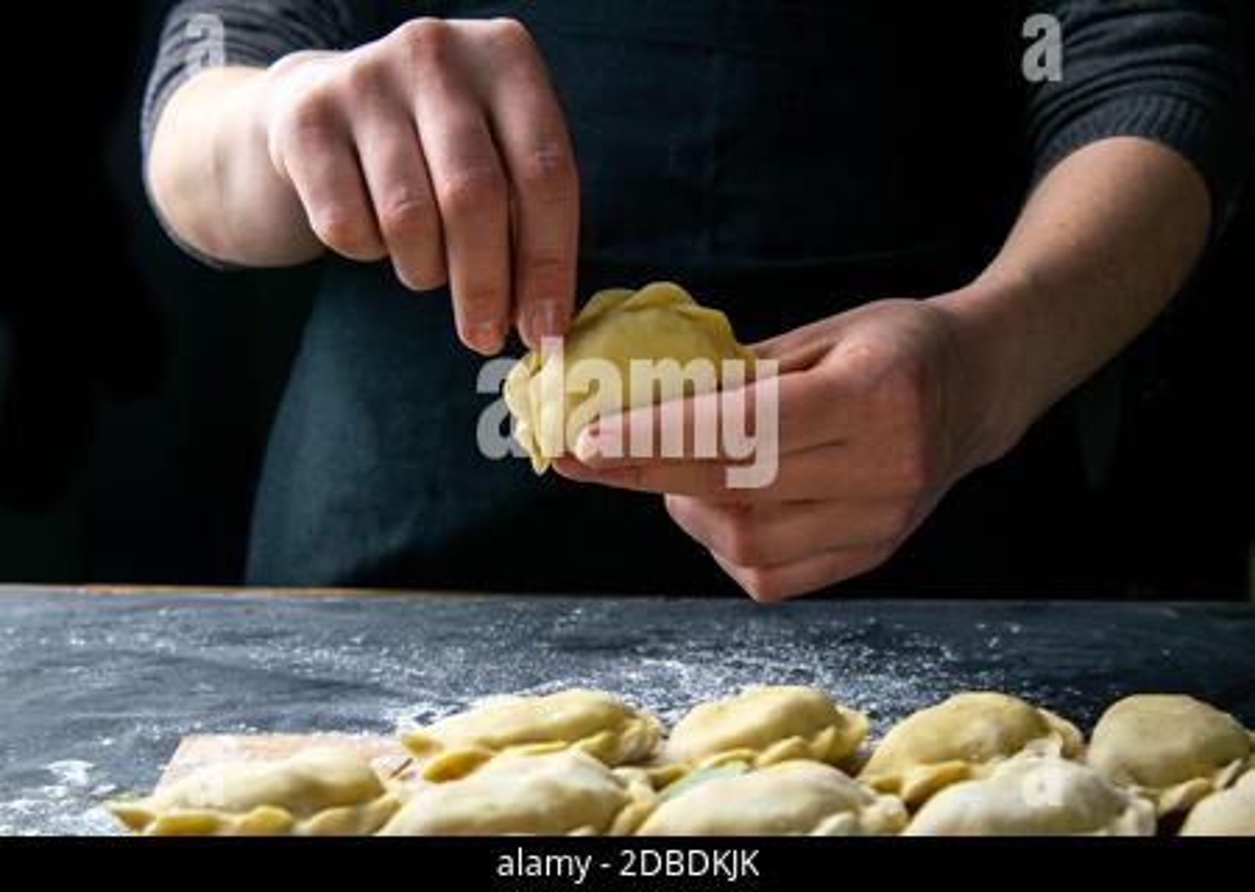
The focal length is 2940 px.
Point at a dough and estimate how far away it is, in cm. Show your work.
Position in the image: (269, 801)
Edge pixels: (110, 809), (391, 795)
Size in pixels = √((391 - 110)² + (809 - 795)²) = 281 px
Actual size ≈ 8.5 cm
Distance from the camera = focal length · actual size / size in pixels = 2940 · 8.5 / 281 = 88.9 cm
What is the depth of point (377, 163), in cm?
90.5
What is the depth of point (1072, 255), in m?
1.09
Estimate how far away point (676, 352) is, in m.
0.97
